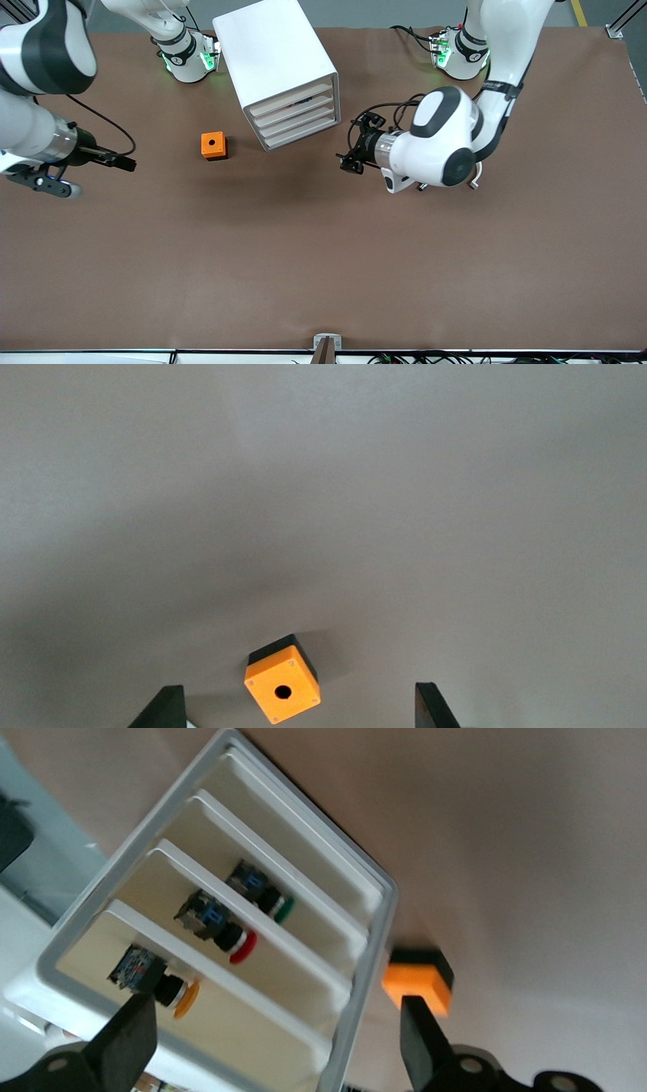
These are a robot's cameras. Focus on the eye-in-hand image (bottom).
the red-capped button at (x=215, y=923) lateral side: left
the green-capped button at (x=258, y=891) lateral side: left
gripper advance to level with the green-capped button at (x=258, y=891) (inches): 11.6
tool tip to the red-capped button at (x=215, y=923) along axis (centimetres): 23.3
